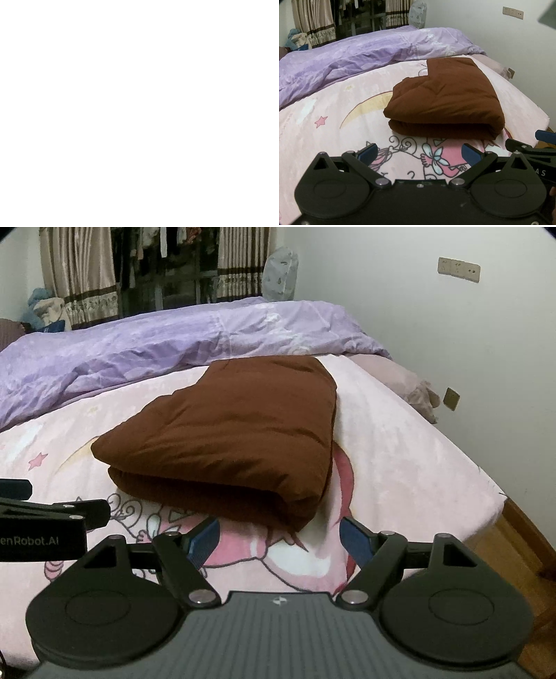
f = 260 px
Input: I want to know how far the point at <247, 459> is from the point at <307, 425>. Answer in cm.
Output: Around 8.8 centimetres.
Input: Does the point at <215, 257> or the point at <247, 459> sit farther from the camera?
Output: It's the point at <215, 257>.
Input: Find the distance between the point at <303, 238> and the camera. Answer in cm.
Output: It's 166.6 centimetres away.
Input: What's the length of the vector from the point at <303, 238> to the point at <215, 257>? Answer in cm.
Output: About 142.0 centimetres apart.
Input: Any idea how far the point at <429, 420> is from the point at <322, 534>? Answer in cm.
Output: I'd say 62.7 centimetres.
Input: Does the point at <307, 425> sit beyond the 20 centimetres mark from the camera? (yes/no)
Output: yes
